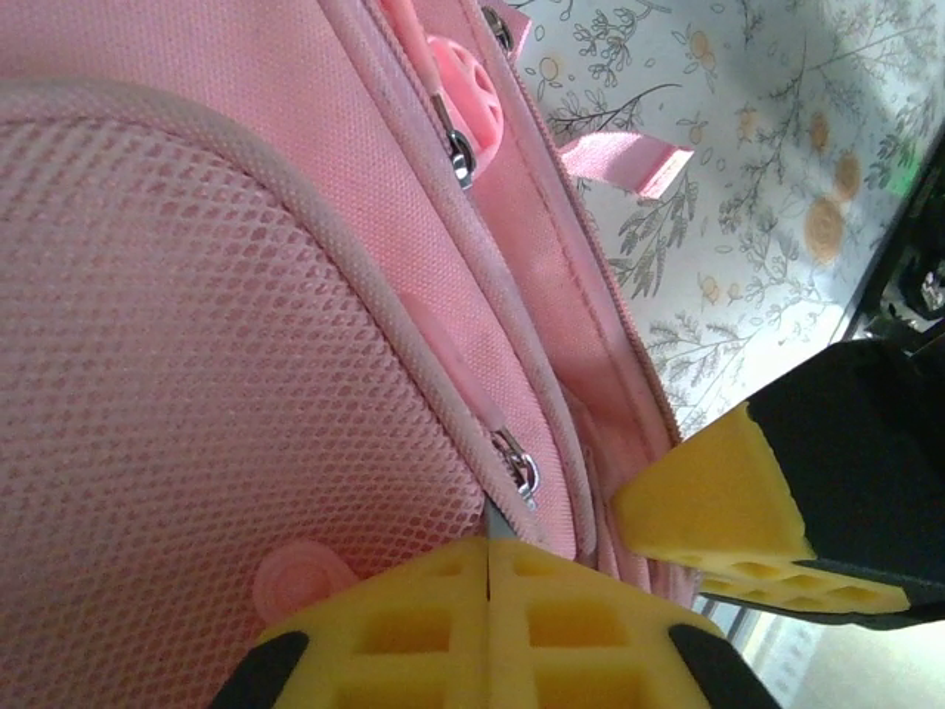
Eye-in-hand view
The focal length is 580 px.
If the camera faces along -z, as in OpenGL, which would have the larger z coordinate, the zip slider near (x=405, y=22) or the pink strap near (x=614, y=161)?
A) the zip slider
B) the pink strap
Answer:
A
If I crop a thin strip at a time from the right side, which of the pink strap near (x=614, y=161) or the zip slider near (x=405, y=22) stays in the picture longer?
A) the zip slider
B) the pink strap
Answer:
A
If every pixel's x is replaced by the image width minus x, which side of the zip slider near (x=405, y=22) does the pink strap near (x=614, y=161) land on, right or left?
A) left
B) right
Answer:
A
Pushed sideways the short way to the frame's border, which border does the pink backpack near (x=281, y=338) hit, right or left?
A) right
B) left
Answer:
B
